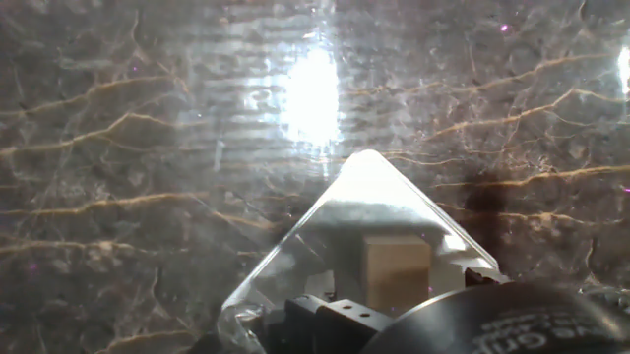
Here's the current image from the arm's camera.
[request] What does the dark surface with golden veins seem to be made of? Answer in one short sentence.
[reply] It seems to be made of polished marble or a similar stone.
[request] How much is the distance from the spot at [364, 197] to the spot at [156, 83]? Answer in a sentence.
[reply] Going straight from the spot at [364, 197] to the spot at [156, 83] covers 0.135 metres.
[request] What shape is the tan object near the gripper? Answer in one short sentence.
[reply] It is a rectangular block.
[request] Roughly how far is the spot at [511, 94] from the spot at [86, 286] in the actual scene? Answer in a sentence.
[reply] As the crow flies, the spot at [511, 94] to the spot at [86, 286] is 0.270 metres.
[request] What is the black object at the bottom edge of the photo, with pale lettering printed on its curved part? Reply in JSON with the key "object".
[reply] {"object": "gripper"}
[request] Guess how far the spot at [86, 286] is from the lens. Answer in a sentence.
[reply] Judging by eye, the spot at [86, 286] is 0.257 metres from the camera.
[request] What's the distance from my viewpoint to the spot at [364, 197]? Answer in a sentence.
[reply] From where the picture was taken, the spot at [364, 197] is about 0.256 metres away.
